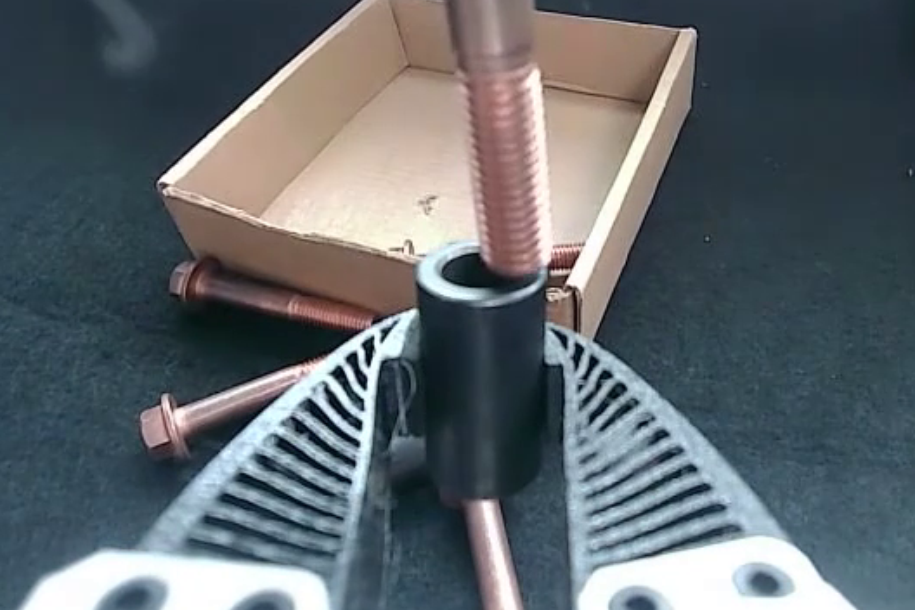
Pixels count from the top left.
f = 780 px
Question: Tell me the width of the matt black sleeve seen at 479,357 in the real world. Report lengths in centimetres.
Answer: Around 1.9 centimeters across.

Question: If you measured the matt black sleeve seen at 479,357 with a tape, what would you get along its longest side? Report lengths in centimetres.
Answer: 3.9 centimeters.

